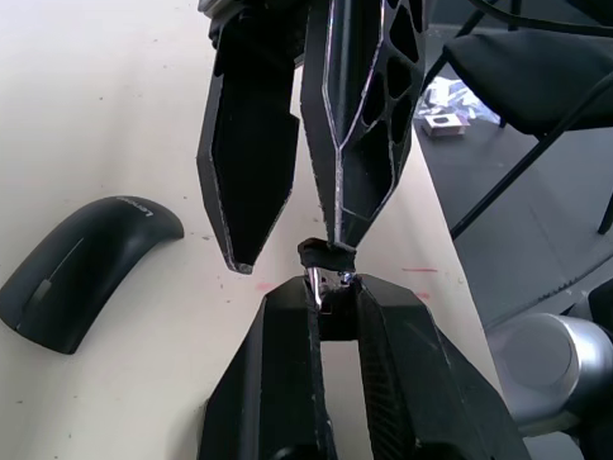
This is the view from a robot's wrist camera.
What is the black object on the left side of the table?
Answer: A computer mouse
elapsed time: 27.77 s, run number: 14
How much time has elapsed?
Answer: 27.77 seconds have elapsed.
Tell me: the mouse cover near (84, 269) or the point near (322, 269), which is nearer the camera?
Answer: The point near (322, 269) sits closer.
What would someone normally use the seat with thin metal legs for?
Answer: Sitting on
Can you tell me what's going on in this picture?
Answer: Black gripper jaws meet around a small dark and shiny item above a pale table, with a computer mouse to the left and a chair in the background.
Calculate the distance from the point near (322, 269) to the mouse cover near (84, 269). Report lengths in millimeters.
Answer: Close to 195 mm.
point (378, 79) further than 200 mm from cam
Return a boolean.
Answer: False
